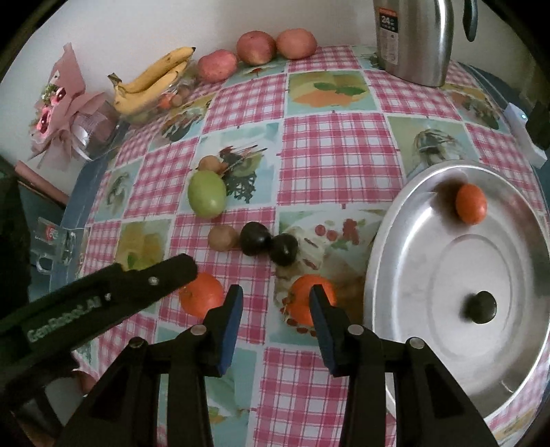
proximity winner the spot at pixel (312, 328) vs the spot at pixel (188, 221) ... the spot at pixel (312, 328)
the spot at pixel (218, 217) depth from viewpoint ... 210 millimetres
farther one between the spot at pixel (420, 202) and the spot at pixel (136, 214) ... the spot at pixel (136, 214)
the spot at pixel (263, 261) camera distance ... 182 millimetres
